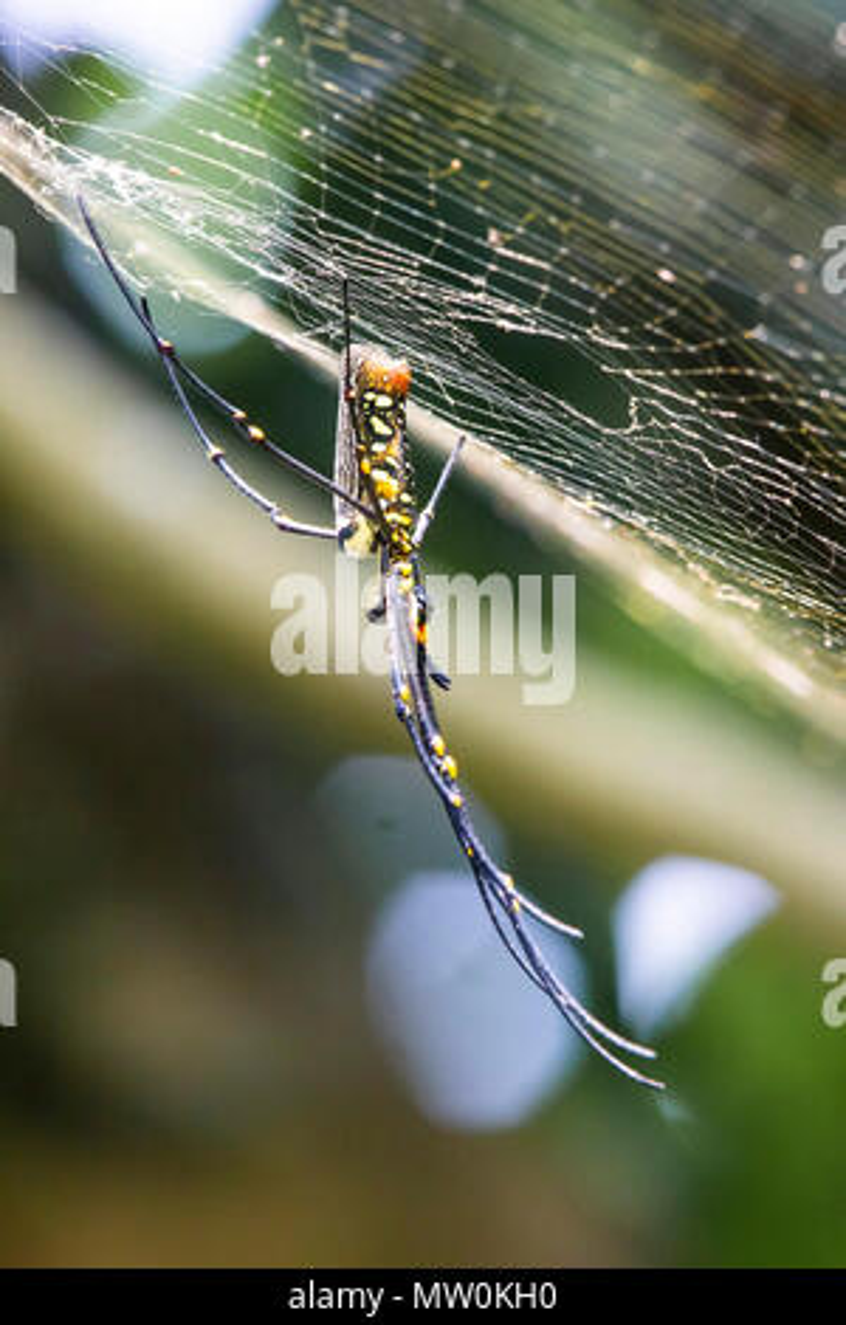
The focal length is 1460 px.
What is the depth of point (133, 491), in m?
0.258
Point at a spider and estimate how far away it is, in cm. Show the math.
Pixel: (401, 604)
Opposite edges: (80, 198), (655, 1086)
Apparent size = sqrt((655 - 80)**2 + (1086 - 198)**2) = 1058 px
Physical size ~ 15.0 cm
Distance = focal length * physical size / apparent size = 1460 * 15.0 / 1058 = 20.7 cm
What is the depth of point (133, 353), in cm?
26.9
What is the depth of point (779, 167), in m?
0.163
